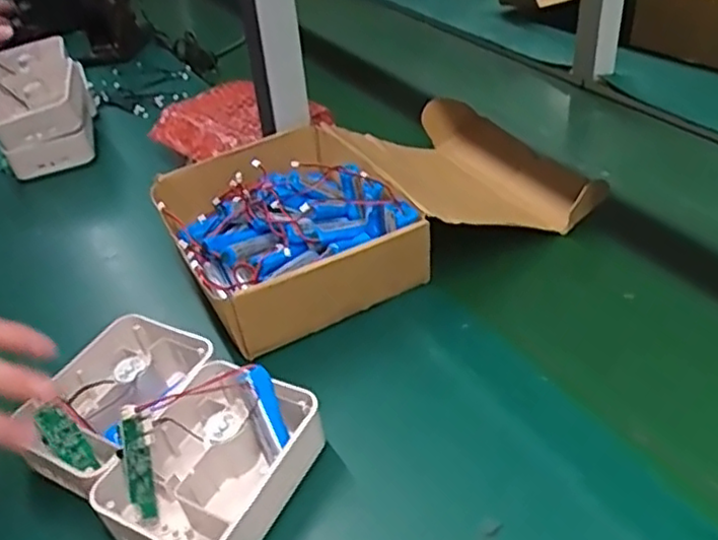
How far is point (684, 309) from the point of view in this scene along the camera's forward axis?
1.852ft

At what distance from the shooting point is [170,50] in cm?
110.7

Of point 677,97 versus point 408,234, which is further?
point 677,97

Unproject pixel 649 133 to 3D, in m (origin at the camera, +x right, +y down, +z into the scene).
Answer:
(0.354, -0.166, 0.845)

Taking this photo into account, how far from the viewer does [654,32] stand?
91.4 centimetres

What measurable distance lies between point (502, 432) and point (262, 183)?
318 mm

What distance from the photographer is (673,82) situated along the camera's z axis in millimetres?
893

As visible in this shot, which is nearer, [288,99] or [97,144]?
[288,99]

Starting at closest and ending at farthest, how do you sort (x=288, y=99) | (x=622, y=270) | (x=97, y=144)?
(x=622, y=270), (x=288, y=99), (x=97, y=144)

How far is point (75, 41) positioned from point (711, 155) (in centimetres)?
91.4

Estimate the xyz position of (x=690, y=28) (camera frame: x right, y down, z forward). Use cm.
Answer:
(42.1, -30.6, 88.3)

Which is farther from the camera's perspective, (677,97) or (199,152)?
(677,97)

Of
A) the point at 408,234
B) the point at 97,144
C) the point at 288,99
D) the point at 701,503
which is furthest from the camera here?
the point at 97,144

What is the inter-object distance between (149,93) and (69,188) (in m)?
0.189

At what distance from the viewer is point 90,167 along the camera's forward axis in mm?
867

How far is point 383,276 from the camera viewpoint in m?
0.558

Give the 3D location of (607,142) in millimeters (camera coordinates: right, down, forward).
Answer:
(307, -157, 856)

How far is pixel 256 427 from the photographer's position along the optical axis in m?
0.455

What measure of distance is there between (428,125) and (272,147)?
0.190 meters

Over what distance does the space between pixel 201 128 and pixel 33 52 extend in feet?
0.990

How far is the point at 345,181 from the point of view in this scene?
621mm

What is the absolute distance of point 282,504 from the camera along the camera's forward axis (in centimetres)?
43.1

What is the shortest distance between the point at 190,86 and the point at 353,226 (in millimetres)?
501
